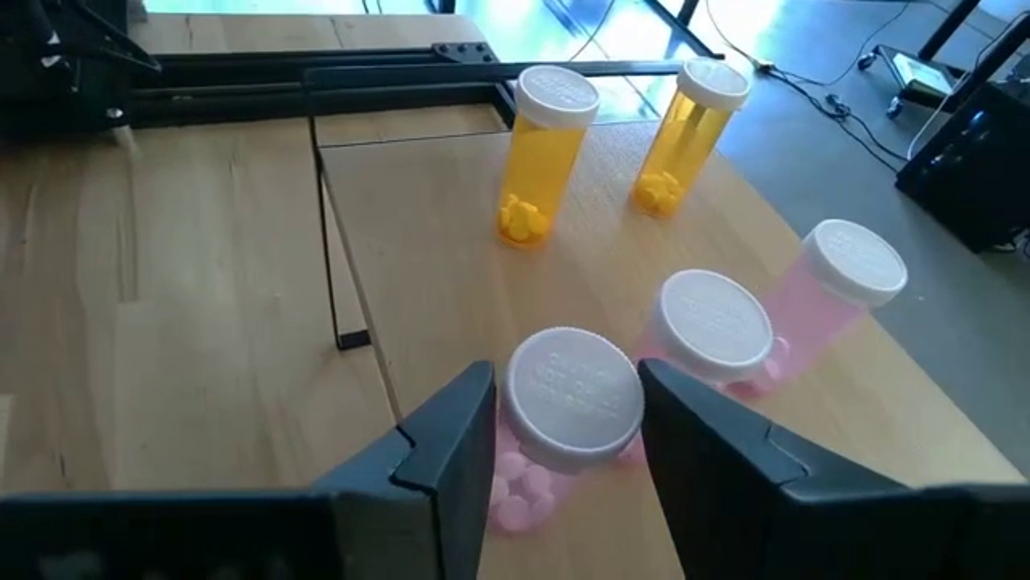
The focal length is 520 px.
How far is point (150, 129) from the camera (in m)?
0.408
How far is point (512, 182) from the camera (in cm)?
18.5
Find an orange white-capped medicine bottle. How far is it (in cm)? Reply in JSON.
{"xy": [713, 87], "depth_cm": 18.3}
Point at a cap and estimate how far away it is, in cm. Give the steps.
Location: (573, 393)
Opposite edges: (539, 332), (604, 461)
Apparent size = sqrt((604 - 539)^2 + (461 - 332)^2) = 144 px
Physical size: about 2.7 cm
Distance = focal length * physical size / apparent size = 520 * 2.7 / 144 = 9.8 cm
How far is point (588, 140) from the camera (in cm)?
25.9
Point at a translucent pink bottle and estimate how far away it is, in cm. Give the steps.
Location: (705, 335)
Opposite edges: (654, 308), (770, 350)
Apparent size = sqrt((770 - 654)^2 + (350 - 308)^2) = 123 px
Physical size: about 2.6 cm
Distance = focal length * physical size / apparent size = 520 * 2.6 / 123 = 11.0 cm
